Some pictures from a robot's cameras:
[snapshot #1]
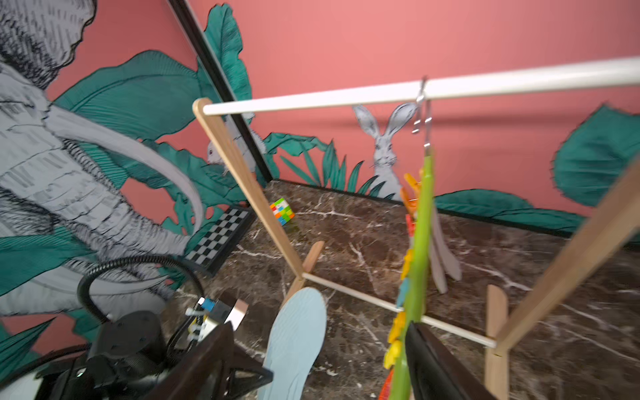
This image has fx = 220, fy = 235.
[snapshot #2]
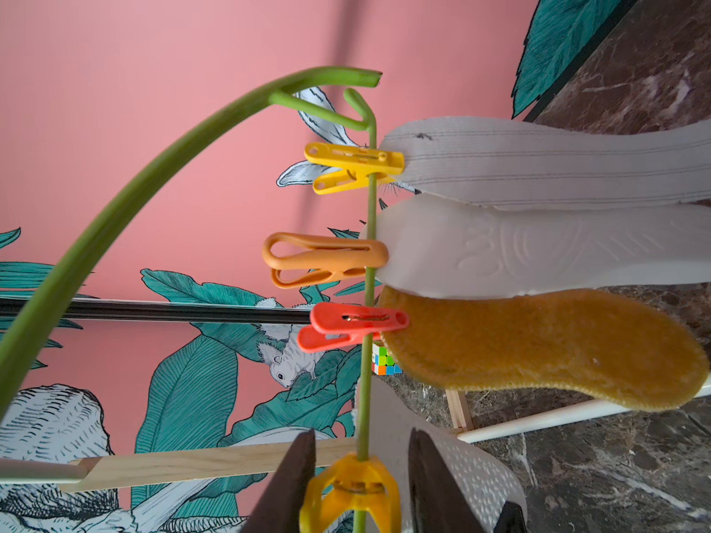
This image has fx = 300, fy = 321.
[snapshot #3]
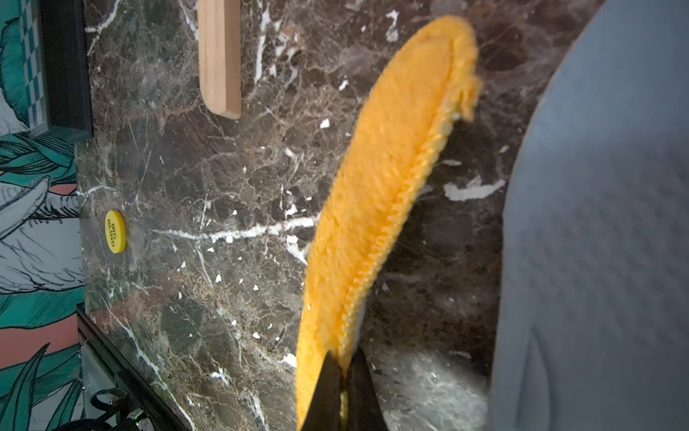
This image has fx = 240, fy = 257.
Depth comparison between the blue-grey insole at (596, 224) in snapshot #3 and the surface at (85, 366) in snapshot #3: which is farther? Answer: The surface at (85, 366) in snapshot #3
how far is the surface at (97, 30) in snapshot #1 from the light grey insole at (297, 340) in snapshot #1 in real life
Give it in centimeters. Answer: About 75.9 centimeters
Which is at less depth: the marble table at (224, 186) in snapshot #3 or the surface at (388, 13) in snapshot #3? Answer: The surface at (388, 13) in snapshot #3
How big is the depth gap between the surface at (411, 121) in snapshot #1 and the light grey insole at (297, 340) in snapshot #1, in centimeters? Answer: About 19.9 centimeters
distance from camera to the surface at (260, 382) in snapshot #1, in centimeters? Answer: About 34.5 centimeters
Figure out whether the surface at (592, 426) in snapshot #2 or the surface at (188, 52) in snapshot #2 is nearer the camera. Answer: The surface at (592, 426) in snapshot #2
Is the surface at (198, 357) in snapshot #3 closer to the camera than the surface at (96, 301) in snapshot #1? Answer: Yes
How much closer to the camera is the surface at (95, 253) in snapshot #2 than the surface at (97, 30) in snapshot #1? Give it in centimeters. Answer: 42.2 centimeters
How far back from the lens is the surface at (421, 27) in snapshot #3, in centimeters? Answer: About 10.3 centimeters
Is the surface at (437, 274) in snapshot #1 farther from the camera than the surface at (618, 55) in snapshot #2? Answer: Yes
